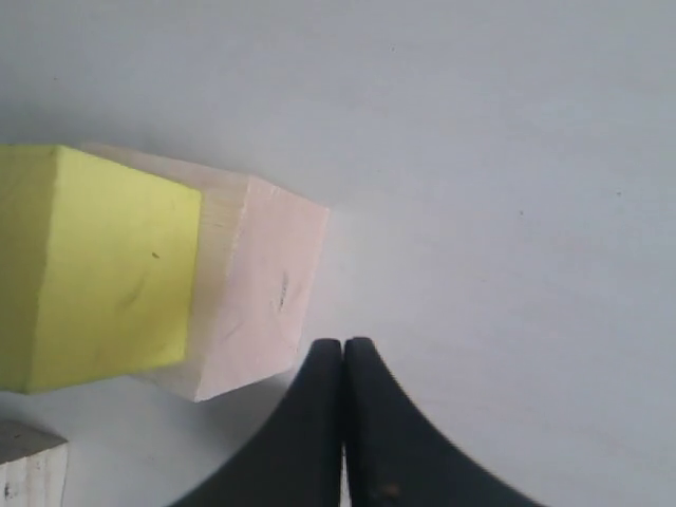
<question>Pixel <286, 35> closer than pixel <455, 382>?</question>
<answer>No.</answer>
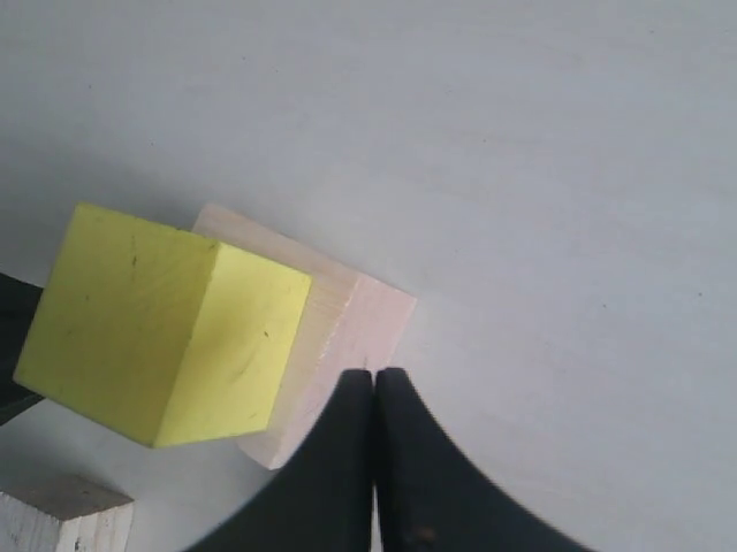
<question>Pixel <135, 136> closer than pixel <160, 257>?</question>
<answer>No.</answer>
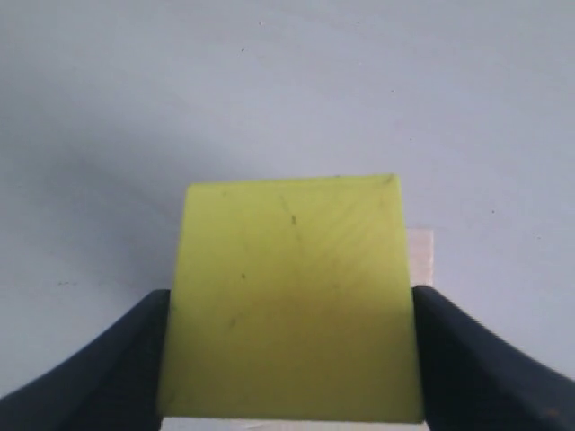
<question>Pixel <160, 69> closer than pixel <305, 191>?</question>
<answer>No.</answer>
